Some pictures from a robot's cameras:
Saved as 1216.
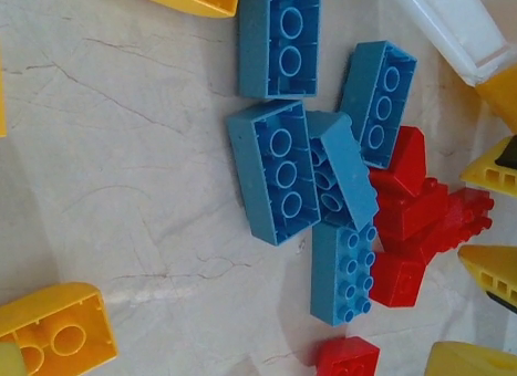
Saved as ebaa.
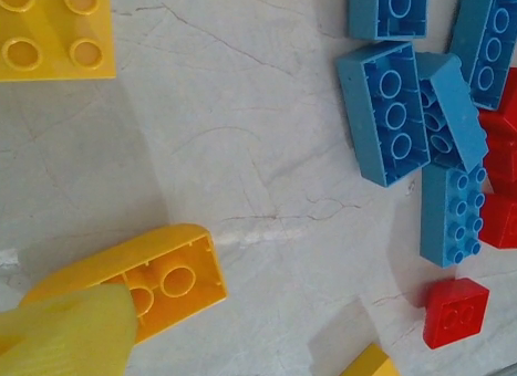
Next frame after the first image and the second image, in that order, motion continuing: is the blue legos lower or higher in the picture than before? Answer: higher
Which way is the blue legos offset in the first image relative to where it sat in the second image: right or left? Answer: left
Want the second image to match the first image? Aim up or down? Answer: up
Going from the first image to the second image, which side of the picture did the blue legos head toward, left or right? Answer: right
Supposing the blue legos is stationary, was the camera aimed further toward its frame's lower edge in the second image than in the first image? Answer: yes
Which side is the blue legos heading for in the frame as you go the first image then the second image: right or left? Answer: right
